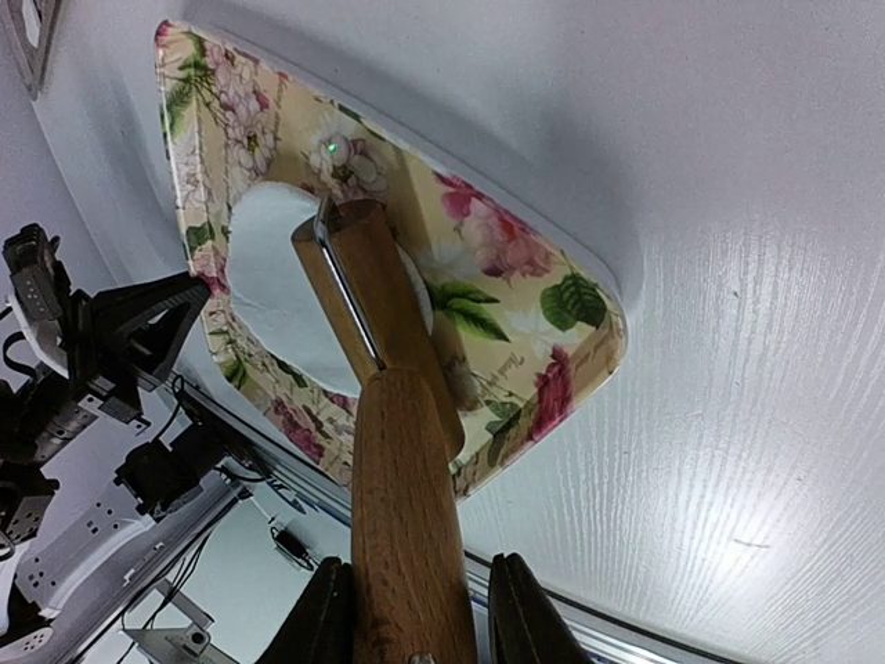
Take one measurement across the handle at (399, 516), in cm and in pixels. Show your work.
True size ~ 2.3 cm
Edges: (352, 517), (457, 515)
Size in pixels = sqrt((457 - 352)**2 + (517 - 515)**2) = 105 px
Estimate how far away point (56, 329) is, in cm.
23.9
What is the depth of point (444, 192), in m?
0.13
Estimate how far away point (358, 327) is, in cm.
13.7
